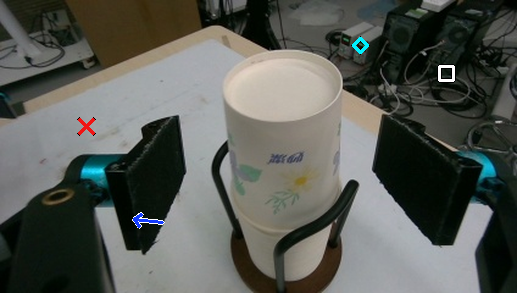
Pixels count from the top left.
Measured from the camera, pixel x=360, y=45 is 1.6 metres away.
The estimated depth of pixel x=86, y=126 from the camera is 0.4 metres.
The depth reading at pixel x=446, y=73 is 1.4 metres.
